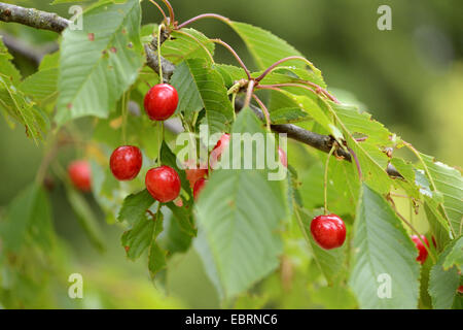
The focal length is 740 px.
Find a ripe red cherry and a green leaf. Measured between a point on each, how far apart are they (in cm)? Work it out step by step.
Ripe red cherry: pixel (161, 101), depth ≈ 41.2 cm
Green leaf: pixel (239, 222), depth ≈ 34.9 cm
Offset in the image plane ≈ 7.6 cm
Depth offset = 41.2 − 34.9 = 6.3 cm
Straight-line distance = √(offset in the image plane² + depth offset²) = √(7.6² + 6.3²) = 9.9 cm
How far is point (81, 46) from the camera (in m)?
0.384
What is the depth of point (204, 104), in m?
0.435
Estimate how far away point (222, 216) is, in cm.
34.9
